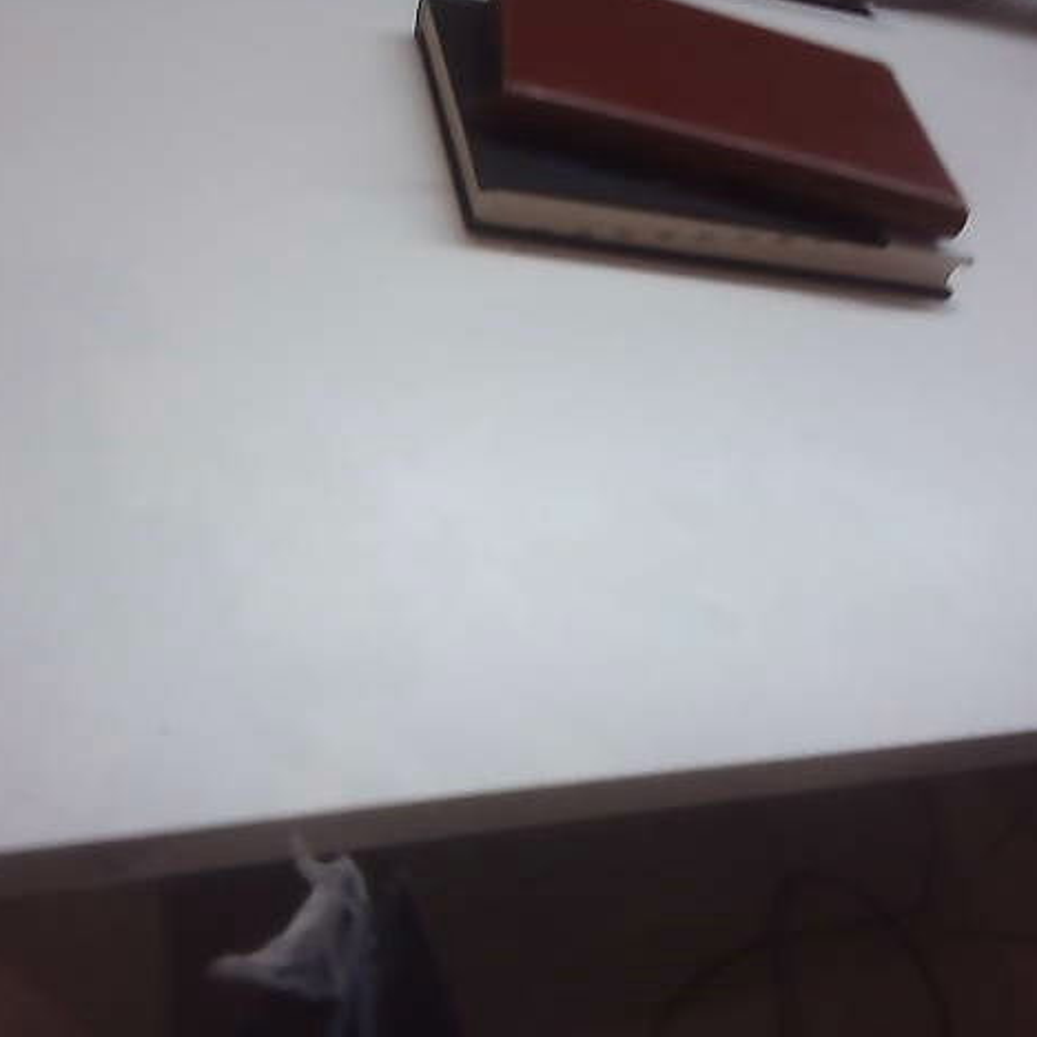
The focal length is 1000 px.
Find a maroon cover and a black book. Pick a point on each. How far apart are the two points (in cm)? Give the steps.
Maroon cover: at (617, 67), depth ≈ 44.8 cm
Black book: at (532, 189), depth ≈ 40.7 cm
Difference across the image ≈ 7.8 cm
Depth difference = 44.8 − 40.7 = 4.1 cm
Distance = √(difference across the image² + depth difference²) = √(7.8² + 4.1²) = 8.8 cm
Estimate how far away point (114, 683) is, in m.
0.242
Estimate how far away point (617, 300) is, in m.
0.409
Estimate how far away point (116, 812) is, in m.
0.221
